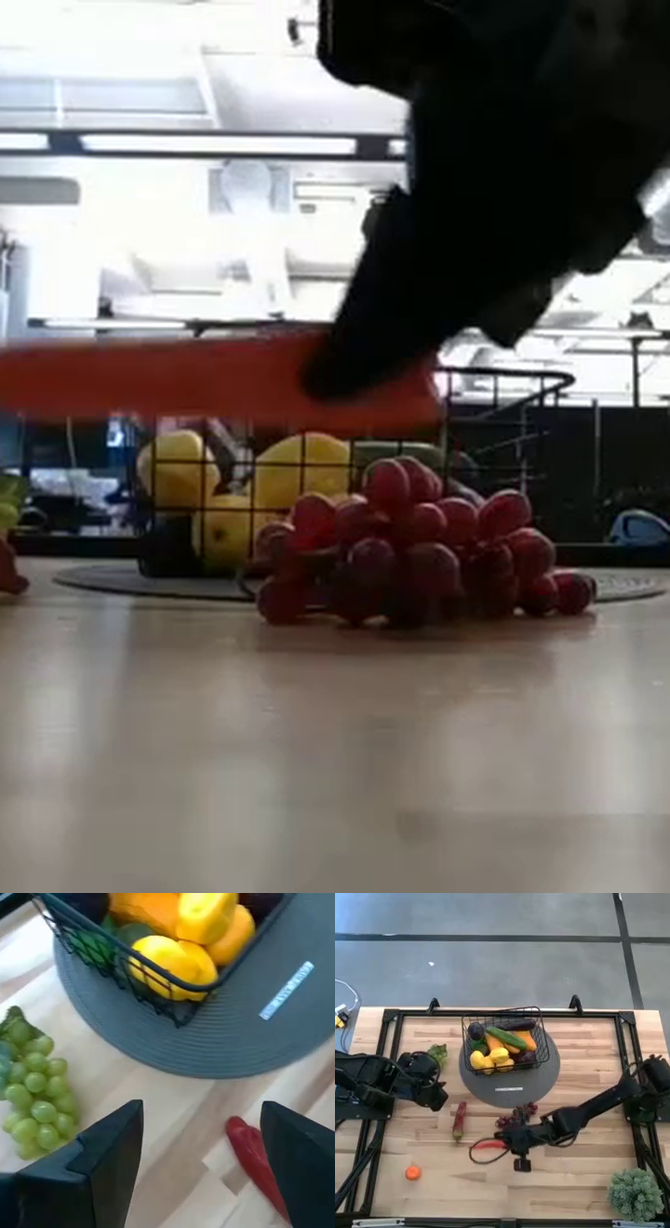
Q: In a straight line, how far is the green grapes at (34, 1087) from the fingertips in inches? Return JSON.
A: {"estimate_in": 7.5}
